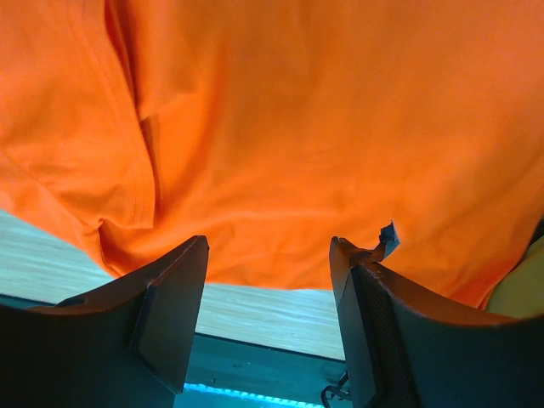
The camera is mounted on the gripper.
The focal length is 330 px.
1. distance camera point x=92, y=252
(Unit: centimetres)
Maybe 25.5 cm.
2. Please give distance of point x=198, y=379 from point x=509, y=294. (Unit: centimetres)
They're about 34.5 cm apart.
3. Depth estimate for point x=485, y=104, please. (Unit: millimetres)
Estimated at 181 mm.
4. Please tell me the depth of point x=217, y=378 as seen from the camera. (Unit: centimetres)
Roughly 39.9 cm from the viewpoint.
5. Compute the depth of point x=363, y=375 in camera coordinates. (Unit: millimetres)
That's 96 mm.
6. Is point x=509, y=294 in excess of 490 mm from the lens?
No.
